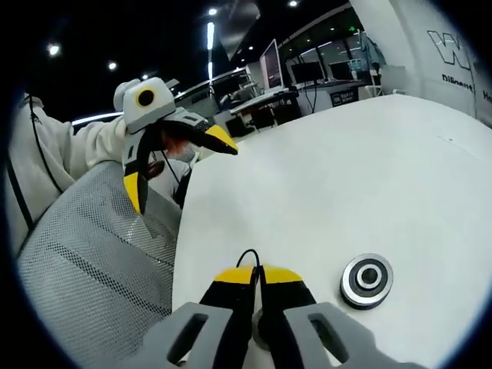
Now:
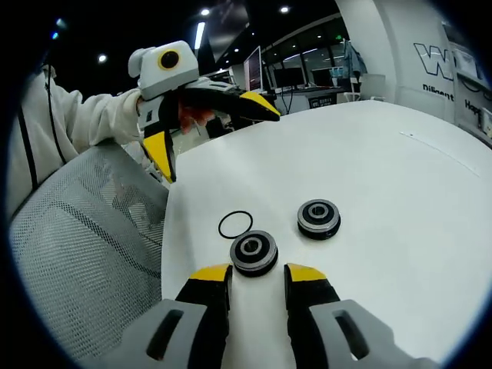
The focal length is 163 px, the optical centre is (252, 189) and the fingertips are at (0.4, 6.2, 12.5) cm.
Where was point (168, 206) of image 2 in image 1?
[182, 223]
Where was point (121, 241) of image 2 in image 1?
[124, 280]
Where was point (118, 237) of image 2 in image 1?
[120, 278]
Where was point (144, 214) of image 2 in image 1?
[154, 231]
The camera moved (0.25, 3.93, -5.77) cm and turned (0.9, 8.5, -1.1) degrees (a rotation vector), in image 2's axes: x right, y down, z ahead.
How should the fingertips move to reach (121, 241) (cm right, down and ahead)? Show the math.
In image 1: (124, 280)
Lens distortion: too large to triangulate
Depth ≈ 17.0 cm
Right of the camera ≈ -19.0 cm
Down from the camera ≈ 7.5 cm
Offset = (right, down, depth) - fingertips = (-19.0, 7.5, 17.0) - (0.4, 6.2, 12.5) = (-19.4, 1.3, 4.5) cm
Is that point where the fingertips would close? no
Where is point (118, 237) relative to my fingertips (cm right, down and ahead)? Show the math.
In image 1: (120, 278)
Lens distortion: too large to triangulate
Depth ≈ 16.7 cm
Right of the camera ≈ -19.3 cm
Down from the camera ≈ 7.0 cm
Offset = (right, down, depth) - fingertips = (-19.3, 7.0, 16.7) - (0.4, 6.2, 12.5) = (-19.7, 0.8, 4.2) cm
Is that point where the fingertips would close? no
